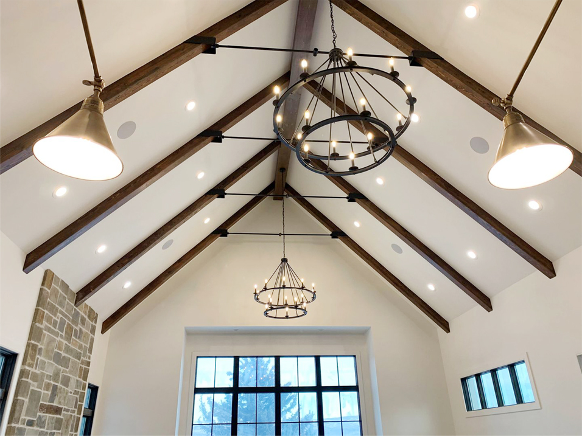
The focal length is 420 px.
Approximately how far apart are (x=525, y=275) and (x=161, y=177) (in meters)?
5.11

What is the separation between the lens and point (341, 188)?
695 centimetres

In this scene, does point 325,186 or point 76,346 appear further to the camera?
point 325,186

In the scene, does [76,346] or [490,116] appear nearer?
[490,116]

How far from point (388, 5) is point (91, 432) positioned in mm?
7515

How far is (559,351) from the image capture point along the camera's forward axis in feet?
17.1

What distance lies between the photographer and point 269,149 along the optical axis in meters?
7.05

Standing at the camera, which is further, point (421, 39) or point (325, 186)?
point (325, 186)

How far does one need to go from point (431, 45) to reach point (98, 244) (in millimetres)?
4660

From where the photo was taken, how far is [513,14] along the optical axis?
3.43m

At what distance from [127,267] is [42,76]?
3.72 meters

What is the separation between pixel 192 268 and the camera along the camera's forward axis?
27.1 feet

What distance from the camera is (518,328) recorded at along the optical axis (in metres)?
5.99

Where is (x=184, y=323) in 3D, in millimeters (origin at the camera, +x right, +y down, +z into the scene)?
(-1985, 1968, 7789)

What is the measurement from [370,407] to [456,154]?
17.5 ft

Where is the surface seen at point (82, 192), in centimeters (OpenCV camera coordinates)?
(-223, -27, 445)

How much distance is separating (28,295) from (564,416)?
6.57 meters

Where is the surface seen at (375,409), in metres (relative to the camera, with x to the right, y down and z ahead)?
(1.59, 3.59, 7.80)

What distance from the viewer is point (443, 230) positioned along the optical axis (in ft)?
20.1

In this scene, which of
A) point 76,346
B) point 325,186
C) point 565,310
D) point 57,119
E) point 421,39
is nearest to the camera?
point 57,119

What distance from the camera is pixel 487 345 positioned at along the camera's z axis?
22.0 ft

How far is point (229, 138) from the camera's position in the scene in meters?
5.73

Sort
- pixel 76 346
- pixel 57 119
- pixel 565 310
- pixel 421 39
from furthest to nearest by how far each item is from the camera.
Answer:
pixel 76 346 > pixel 565 310 > pixel 421 39 > pixel 57 119
